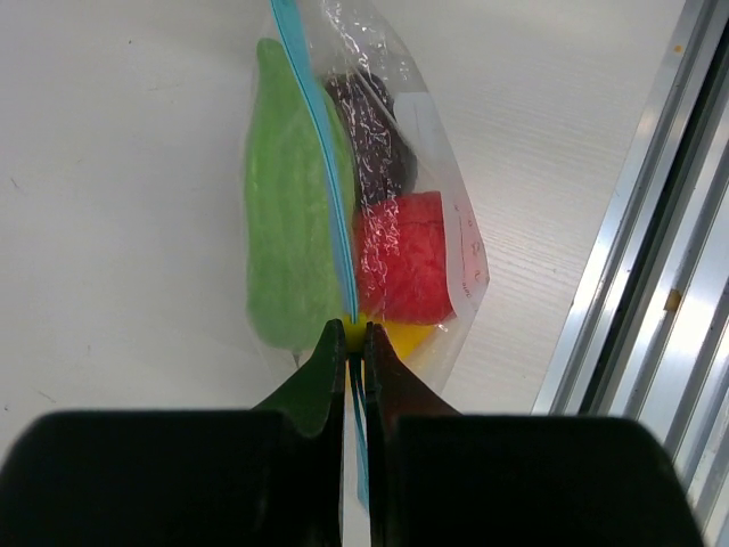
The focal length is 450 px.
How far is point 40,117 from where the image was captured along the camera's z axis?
315mm

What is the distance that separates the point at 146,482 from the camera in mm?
30

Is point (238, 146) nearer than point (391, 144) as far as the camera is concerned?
No

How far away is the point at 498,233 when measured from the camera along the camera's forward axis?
0.289 m

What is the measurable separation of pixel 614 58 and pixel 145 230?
0.333 meters

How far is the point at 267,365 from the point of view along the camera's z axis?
0.299m

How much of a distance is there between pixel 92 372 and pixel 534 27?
381mm

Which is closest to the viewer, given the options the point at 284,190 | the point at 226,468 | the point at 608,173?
the point at 226,468

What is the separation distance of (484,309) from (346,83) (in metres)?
0.165

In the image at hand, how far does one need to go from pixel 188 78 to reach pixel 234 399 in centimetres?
22.4

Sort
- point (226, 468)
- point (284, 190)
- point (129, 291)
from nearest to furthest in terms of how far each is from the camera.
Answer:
point (226, 468) → point (284, 190) → point (129, 291)

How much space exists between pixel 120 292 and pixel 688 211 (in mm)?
382

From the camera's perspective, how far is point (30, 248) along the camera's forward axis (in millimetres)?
314

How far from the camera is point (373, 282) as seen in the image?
0.195 m

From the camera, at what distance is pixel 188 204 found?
0.305 metres

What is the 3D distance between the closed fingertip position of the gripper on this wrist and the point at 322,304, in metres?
0.039

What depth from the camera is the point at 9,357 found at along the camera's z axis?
31.5cm

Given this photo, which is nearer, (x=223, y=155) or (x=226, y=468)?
(x=226, y=468)

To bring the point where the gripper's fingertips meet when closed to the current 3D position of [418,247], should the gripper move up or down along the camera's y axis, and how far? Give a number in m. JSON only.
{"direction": "up", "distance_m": 0.032}

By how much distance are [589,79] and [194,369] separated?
1.069 feet

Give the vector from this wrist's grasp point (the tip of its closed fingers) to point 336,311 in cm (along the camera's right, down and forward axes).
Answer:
(-1.0, -0.5, 3.2)

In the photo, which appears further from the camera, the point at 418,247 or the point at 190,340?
the point at 190,340

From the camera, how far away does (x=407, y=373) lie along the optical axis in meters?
0.099

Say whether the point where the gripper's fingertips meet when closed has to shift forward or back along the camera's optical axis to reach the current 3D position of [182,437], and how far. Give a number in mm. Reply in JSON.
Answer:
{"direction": "back", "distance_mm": 117}

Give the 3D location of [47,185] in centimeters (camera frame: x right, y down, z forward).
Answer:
(-22.8, -6.6, 31.4)

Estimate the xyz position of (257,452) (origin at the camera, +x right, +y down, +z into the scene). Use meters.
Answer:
(-0.008, 0.012, 0.031)

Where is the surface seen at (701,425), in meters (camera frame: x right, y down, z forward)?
(0.211, 0.093, 0.277)
